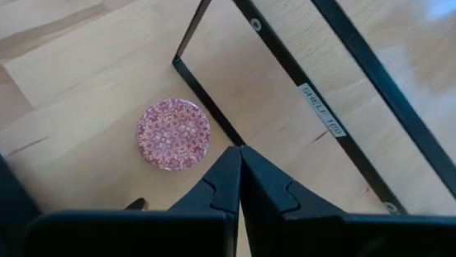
**How wide is the pink round, so I know how far to open the claw, in meters? Just the number.**
0.060

**Tell me how far into the scene the pink round sits, measured from the camera. Measure in meters. Just the number.**
0.223

